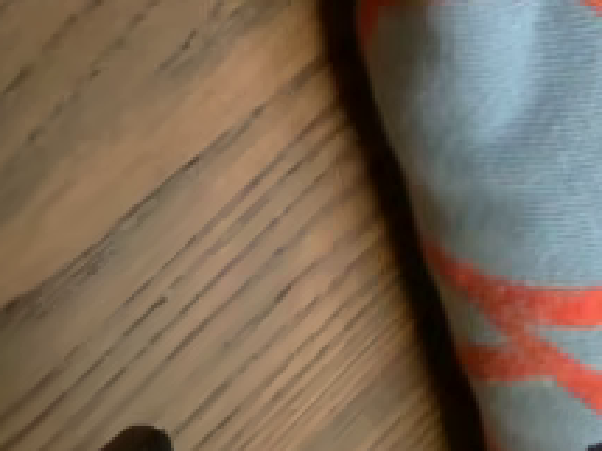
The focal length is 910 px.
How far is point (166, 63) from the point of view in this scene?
0.411ft

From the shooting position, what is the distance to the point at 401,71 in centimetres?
11.7

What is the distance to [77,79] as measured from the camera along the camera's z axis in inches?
4.76

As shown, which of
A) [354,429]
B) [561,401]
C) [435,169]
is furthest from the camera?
[354,429]

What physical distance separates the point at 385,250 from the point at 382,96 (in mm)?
40

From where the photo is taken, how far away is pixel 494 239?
0.131m

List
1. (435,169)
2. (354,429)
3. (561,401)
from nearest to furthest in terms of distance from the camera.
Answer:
(435,169) < (561,401) < (354,429)

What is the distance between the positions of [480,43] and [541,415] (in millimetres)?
71

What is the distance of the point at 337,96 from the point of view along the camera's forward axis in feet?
0.460

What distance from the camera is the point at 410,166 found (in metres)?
0.129

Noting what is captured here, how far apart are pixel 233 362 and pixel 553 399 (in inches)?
2.08

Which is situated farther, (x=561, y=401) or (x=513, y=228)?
(x=561, y=401)

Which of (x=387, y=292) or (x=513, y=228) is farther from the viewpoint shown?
(x=387, y=292)

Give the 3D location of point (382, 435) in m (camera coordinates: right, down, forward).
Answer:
(0.016, 0.040, 0.177)

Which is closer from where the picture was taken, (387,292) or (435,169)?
(435,169)

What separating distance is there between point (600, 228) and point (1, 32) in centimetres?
8.6

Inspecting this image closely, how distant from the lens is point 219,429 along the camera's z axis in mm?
158

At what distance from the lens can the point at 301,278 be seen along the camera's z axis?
0.498ft

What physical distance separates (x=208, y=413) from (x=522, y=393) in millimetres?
52

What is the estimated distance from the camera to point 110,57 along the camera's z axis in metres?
0.122

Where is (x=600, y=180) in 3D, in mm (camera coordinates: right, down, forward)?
(43, -6, 126)

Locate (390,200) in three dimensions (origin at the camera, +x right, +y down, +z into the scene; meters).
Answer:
(0.015, -0.004, 0.154)

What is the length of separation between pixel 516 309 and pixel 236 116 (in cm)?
5.1
